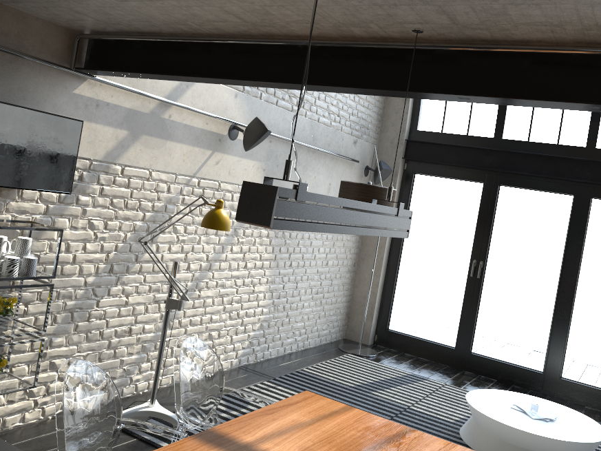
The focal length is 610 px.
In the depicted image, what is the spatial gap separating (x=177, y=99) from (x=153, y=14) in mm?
1620

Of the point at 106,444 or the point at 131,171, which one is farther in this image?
the point at 131,171

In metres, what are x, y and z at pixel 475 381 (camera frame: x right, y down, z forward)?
(1.95, 1.74, 6.85)

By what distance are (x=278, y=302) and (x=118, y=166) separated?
8.70ft

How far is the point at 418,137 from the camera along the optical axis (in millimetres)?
7632

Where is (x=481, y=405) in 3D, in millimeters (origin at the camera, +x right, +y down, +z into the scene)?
(1451, 1442, 4924)

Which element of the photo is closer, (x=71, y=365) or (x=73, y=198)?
(x=71, y=365)

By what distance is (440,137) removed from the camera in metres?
7.48

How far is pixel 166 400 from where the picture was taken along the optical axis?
476 centimetres

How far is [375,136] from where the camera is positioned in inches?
301

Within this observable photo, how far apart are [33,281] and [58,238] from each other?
30 centimetres

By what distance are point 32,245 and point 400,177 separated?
4.97m

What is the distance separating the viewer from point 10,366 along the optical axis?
3.77 m

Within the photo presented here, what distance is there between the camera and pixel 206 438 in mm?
2419

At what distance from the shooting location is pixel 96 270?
4.20 meters

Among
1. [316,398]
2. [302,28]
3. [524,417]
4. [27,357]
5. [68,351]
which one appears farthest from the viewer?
[524,417]

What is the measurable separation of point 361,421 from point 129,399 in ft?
7.80

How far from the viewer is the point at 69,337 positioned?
162 inches

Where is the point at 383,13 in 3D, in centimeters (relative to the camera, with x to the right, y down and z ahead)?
(32, -82, 232)

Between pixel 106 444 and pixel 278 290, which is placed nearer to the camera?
pixel 106 444

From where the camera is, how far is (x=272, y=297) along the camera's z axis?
6213 millimetres

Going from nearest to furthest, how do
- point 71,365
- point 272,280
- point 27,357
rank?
1. point 71,365
2. point 27,357
3. point 272,280

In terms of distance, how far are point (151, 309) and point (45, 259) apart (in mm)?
1090
